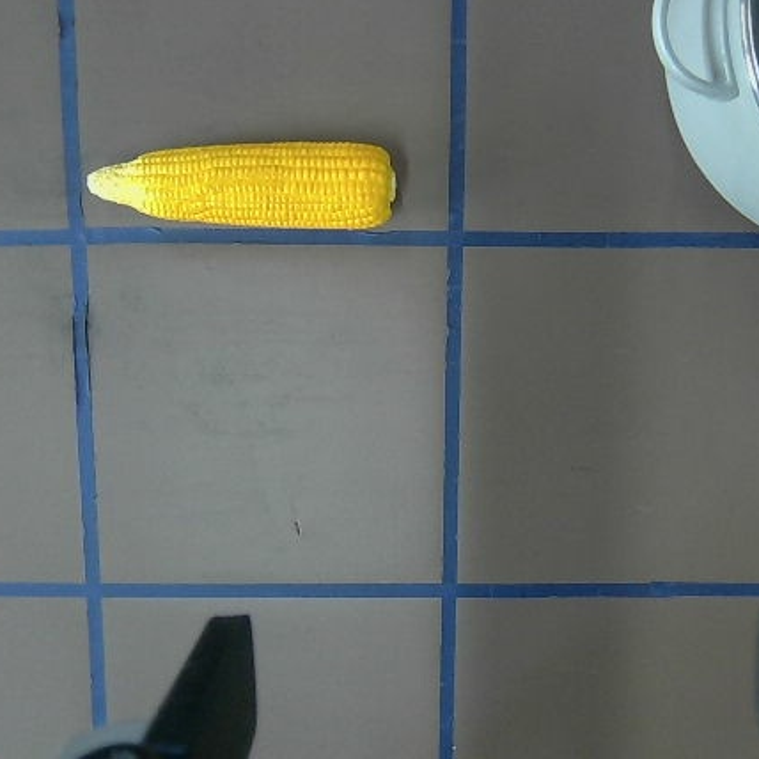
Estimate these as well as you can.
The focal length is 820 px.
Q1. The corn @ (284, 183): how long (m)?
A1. 0.185 m end to end.

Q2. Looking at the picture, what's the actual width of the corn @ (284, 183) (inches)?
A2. roughly 1.8 in

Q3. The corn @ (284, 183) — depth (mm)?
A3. Roughly 475 mm.

